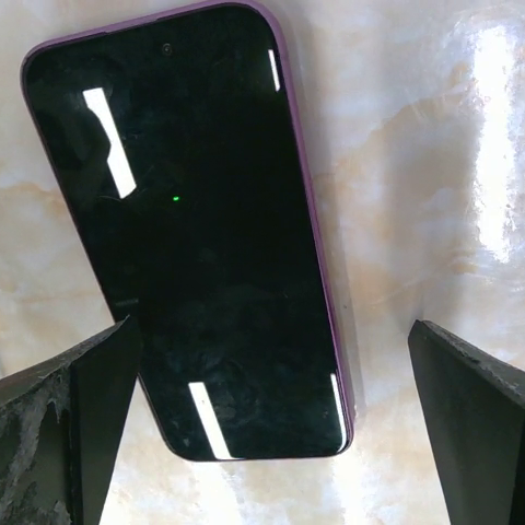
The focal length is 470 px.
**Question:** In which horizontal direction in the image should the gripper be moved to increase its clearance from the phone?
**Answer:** Right.

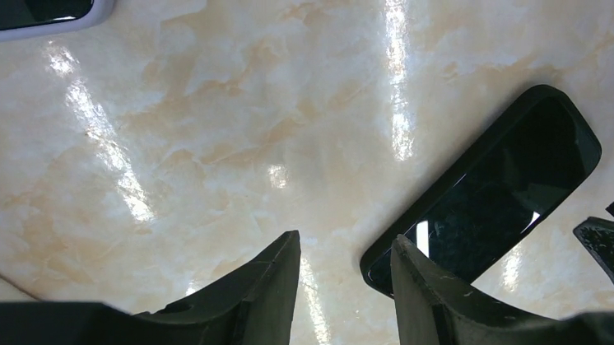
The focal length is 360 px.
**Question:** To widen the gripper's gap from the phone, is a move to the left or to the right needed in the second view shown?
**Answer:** Left.

